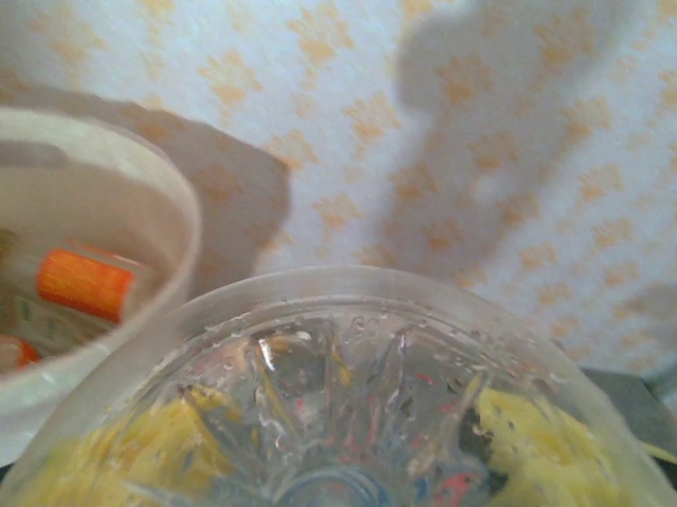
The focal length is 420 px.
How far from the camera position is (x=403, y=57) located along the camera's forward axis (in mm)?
385

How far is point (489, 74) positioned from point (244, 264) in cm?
36.5

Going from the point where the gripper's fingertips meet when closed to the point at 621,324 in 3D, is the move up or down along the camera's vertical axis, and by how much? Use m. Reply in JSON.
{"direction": "down", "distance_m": 0.081}

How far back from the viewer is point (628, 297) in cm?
63.3

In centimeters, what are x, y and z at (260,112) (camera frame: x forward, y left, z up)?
(41.7, 7.3, 14.3)

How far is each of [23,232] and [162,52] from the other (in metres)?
0.22

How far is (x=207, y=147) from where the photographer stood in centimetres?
44.2

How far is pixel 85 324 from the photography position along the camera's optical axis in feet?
1.25

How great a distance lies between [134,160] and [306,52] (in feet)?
0.60

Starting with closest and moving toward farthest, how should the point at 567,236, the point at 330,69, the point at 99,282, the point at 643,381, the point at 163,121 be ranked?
1. the point at 99,282
2. the point at 330,69
3. the point at 163,121
4. the point at 567,236
5. the point at 643,381

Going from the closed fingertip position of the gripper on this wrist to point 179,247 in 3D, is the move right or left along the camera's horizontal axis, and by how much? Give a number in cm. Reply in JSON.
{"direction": "left", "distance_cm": 14.0}

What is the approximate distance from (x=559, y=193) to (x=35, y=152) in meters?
0.55

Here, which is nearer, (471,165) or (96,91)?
(96,91)

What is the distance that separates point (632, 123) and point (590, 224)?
0.14m

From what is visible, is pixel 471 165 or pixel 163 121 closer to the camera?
pixel 163 121

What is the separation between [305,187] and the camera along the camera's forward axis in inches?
18.88

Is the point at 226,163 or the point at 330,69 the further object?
the point at 226,163

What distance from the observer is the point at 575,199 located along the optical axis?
50.1 cm

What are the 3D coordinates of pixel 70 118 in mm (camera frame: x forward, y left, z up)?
(354, 226, 117)

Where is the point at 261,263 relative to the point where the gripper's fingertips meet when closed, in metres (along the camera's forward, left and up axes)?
(0.465, 0.097, 0.023)

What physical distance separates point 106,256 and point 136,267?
32 millimetres

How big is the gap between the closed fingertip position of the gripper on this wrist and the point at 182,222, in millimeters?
290

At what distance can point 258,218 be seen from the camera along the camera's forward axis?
1.664 ft

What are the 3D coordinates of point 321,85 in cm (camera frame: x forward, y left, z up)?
(40.1, 1.2, 16.4)

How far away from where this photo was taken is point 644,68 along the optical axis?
15.63 inches

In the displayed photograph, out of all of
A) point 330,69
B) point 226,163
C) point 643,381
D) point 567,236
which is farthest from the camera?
point 643,381

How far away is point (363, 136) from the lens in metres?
0.44
